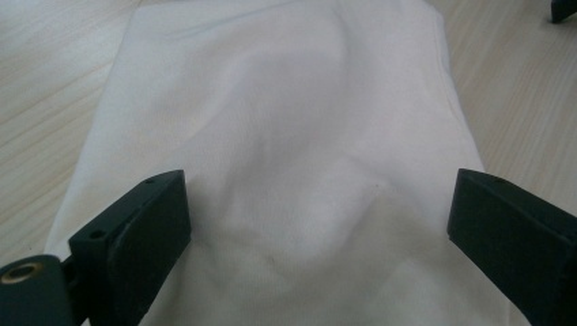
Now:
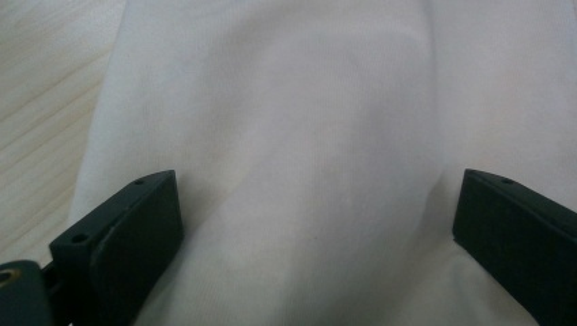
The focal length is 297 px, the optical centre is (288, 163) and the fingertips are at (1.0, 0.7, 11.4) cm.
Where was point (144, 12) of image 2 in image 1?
[138, 34]
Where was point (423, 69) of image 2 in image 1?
[339, 78]
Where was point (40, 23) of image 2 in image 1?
[48, 41]
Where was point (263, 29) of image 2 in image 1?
[228, 48]
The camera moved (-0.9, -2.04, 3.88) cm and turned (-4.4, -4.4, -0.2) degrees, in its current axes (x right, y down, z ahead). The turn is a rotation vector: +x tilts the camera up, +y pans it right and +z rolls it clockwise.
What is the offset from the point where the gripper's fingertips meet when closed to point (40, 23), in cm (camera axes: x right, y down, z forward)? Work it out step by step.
Same point in image 1: (48, 41)
Lens distortion: small
Corrected for the turn = (48, 41) rotated by (4.4, 4.4, 0.2) degrees = (77, 21)
Parallax in x = 77 - 40 = 37 px
Pixels from centre = 77 - 288 = -211 px
Depth = (focal length * move right - pixels from centre * move ahead) / parallax = (297 * (-0.9) - (-211) * 3.88) / 37 = (-267.3 - (-818.68)) / 37 = 551.38 / 37 = 14.9 cm
Right of the camera ≈ -12.6 cm
Down from the camera ≈ -7.1 cm
Offset = (right, down, depth) - fingertips = (-12.6, -7.1, 14.9) - (1.0, 0.7, 11.4) = (-13.6, -7.8, 3.5) cm
Between the fingers? no
